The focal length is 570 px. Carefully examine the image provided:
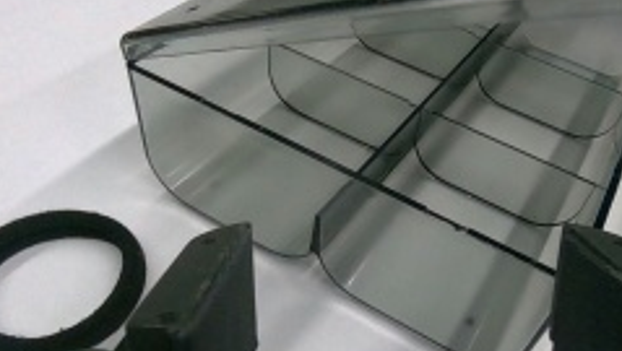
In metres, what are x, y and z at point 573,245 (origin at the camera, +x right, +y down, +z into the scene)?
(0.042, 0.011, 0.086)

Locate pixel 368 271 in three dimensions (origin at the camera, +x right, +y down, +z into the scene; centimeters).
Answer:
(1.5, 2.5, 14.6)

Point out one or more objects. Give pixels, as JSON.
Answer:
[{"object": "black ring", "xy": [48, 282]}]

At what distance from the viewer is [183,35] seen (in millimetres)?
161

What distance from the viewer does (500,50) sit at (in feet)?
0.842

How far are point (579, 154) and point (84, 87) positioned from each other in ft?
0.619

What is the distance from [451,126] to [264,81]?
0.073 meters

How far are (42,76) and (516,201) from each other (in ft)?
0.588

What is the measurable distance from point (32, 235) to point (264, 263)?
0.209 ft

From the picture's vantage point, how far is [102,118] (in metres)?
0.208

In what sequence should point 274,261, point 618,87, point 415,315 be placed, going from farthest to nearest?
point 618,87
point 274,261
point 415,315

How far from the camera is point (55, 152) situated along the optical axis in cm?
19.3

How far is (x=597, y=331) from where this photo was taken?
3.08 inches

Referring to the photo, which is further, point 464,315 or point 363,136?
point 363,136

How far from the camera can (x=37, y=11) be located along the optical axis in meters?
0.256

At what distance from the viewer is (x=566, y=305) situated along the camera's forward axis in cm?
8.7

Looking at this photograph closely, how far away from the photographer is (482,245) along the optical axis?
0.117 meters

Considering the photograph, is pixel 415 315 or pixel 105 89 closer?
pixel 415 315
